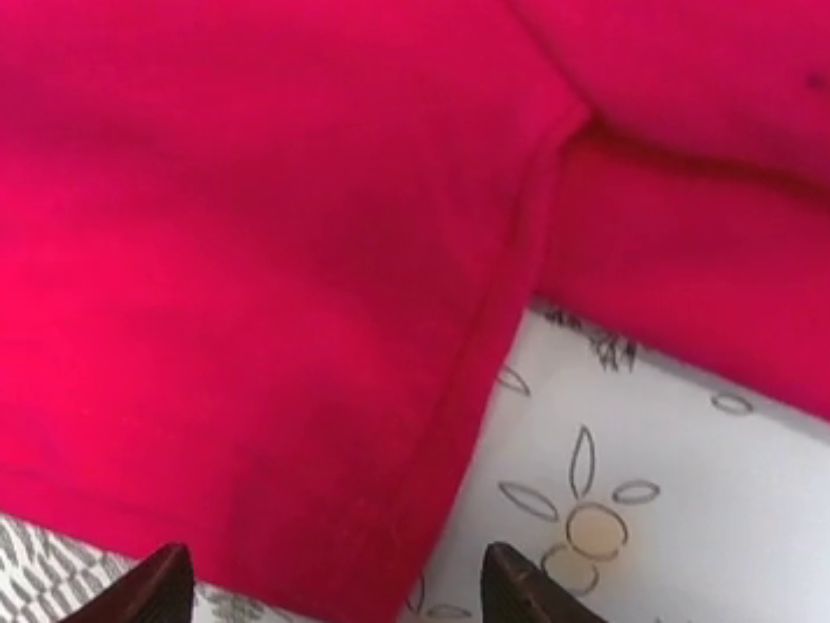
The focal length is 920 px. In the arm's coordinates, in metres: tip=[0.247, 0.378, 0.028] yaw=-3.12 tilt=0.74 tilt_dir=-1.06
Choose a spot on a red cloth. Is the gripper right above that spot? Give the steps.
Red cloth: at (122, 204)
Spot straight below the gripper: (357, 549)
Error right in the image: about -0.042 m
Error up in the image: about 0.058 m
Image right, in the arm's axes = (cos(yaw), sin(yaw)) = (cos(-3.12), sin(-3.12)) = (-1.000, -0.022)
Image up, in the arm's axes = (-sin(yaw), cos(yaw)) = (0.022, -1.000)
Move = error right * image right + error up * image up = -0.042 * (-1.000, -0.022) + 0.058 * (0.022, -1.000) = (0.043, -0.057) m
New position = tip + move = (0.247, 0.378) + (0.043, -0.057) = (0.290, 0.321) m
Length of the move = sqrt(0.043^2 + (-0.057)^2) = 0.071 m
Lined up (within 0.02 m)? 0.071 >= 0.02, so no
